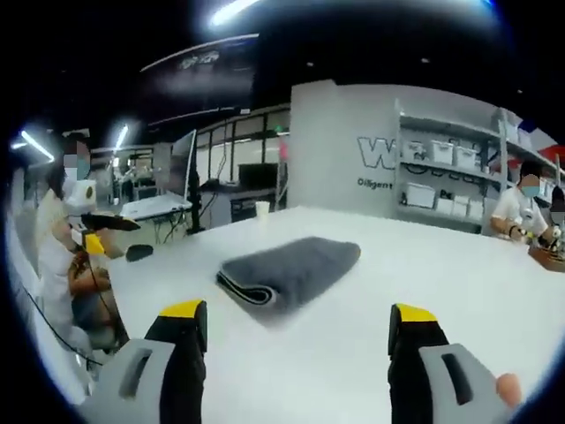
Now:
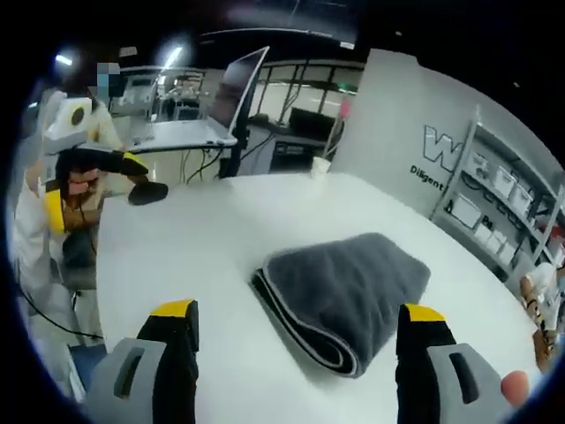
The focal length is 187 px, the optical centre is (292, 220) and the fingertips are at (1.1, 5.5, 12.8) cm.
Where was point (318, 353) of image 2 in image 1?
[255, 300]
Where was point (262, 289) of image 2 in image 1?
[222, 280]
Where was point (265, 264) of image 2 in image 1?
[221, 267]
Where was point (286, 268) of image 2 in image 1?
[235, 266]
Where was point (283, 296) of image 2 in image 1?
[234, 278]
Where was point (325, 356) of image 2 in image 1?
[259, 300]
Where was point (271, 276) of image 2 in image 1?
[226, 272]
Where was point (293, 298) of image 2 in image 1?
[240, 277]
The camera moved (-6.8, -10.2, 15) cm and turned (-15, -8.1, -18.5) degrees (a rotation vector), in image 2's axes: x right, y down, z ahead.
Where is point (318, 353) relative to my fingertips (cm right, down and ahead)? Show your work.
Match in image 1: (255, 300)
Lens distortion: too large to triangulate
Depth ≈ 15.8 cm
Right of the camera ≈ 2.7 cm
Down from the camera ≈ 14.0 cm
From the fingertips = (right, down, depth) − fingertips = (2.7, 14.0, 15.8) − (1.1, 5.5, 12.8) = (1.6, 8.5, 3.0) cm
Is that point where the fingertips would close? no
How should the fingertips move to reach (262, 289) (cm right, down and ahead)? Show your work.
Match in image 1: (222, 280)
Lens distortion: small
Corrected for the turn = (222, 280) rotated by (15, 8.1, 18.5) degrees = (246, 209)
Shift in y = 209 − 289 = -80 px
Pixels from centre = 209 − 220 = -11 px
Depth = (focal length × move down − pixels from centre × move ahead) / shift = (187 × (-10.2) − (-11) × 15) / (-80) = (-1907.4 − (-165)) / (-80) = -1742.4 / (-80) = 21.8 cm
Right of the camera ≈ -3.7 cm
Down from the camera ≈ 8.5 cm
From the fingertips = (right, down, depth) − fingertips = (-3.7, 8.5, 21.8) − (1.1, 5.5, 12.8) = (-4.8, 3.0, 9.0) cm
Is that point where the fingertips would close? no
